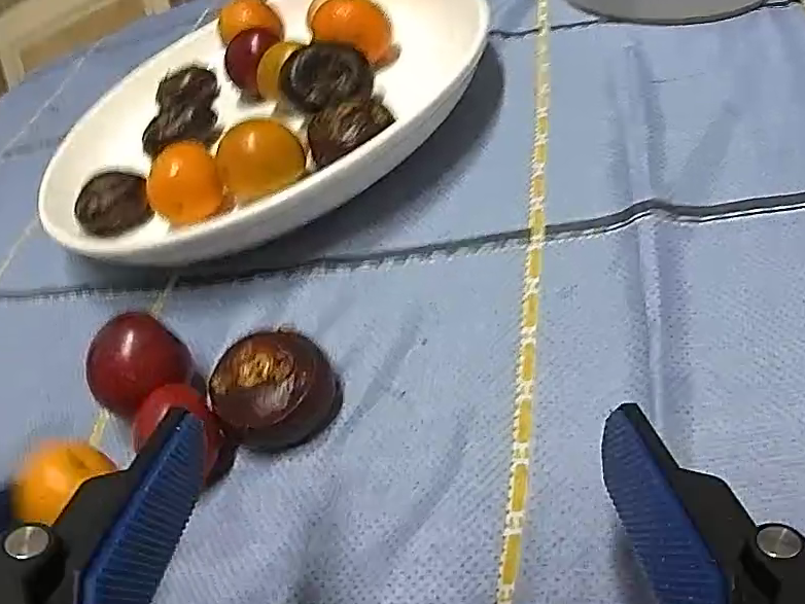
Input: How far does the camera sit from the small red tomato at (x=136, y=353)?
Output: The small red tomato at (x=136, y=353) sits about 7.6 in away.
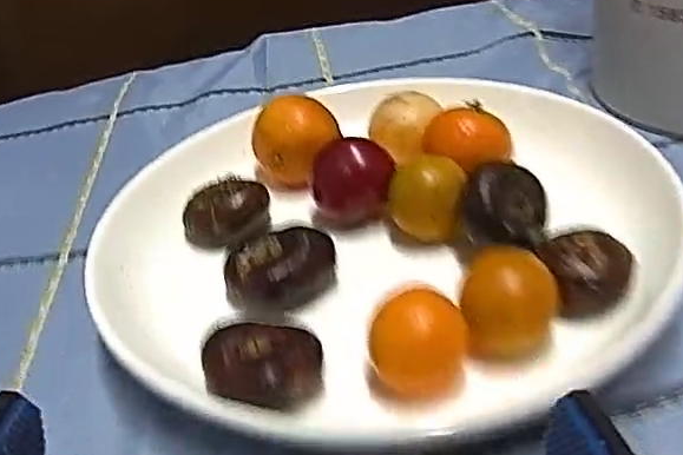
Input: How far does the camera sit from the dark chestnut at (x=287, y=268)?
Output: The dark chestnut at (x=287, y=268) sits about 11.5 in away.
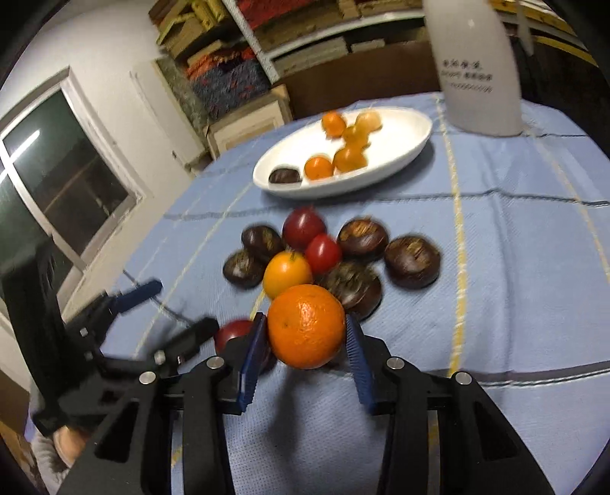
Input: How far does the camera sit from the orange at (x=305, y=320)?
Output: The orange at (x=305, y=320) sits about 4.2 in away.
